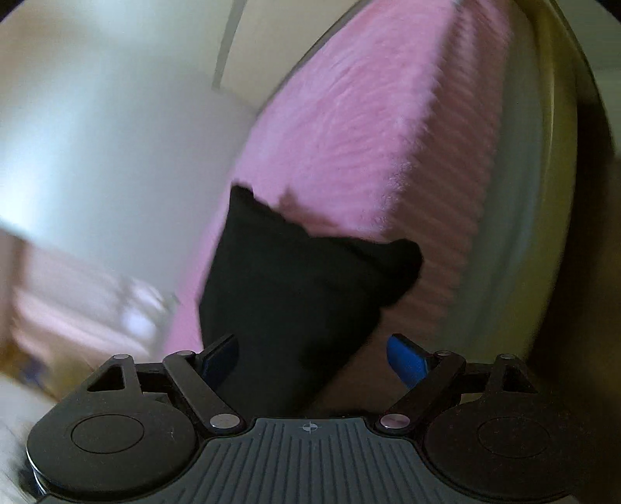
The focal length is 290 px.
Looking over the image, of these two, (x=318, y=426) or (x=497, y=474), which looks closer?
(x=497, y=474)

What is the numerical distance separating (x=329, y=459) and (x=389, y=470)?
12 mm

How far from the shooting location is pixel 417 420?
5.9 cm

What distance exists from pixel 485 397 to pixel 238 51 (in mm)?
1338

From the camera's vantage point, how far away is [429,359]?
9.2cm

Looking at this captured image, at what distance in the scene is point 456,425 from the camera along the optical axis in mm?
54

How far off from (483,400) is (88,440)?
0.312 ft

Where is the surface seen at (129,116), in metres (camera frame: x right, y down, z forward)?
(-0.922, -0.815, 1.149)

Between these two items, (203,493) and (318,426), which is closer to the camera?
(203,493)

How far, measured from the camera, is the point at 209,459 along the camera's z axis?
47 millimetres

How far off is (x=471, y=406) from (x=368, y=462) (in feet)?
0.10

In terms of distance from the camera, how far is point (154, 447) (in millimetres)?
46

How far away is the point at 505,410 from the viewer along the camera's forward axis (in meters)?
0.06

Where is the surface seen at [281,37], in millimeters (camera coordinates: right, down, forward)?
(-86, -812, 756)

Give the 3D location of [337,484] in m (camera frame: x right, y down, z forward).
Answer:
(0.005, 0.038, 0.042)

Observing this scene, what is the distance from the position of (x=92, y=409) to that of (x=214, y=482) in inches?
1.55

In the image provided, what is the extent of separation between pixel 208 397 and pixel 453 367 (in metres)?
0.07

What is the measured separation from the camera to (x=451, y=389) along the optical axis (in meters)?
0.07

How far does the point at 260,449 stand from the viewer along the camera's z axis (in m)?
0.05

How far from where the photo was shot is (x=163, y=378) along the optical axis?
0.08 meters
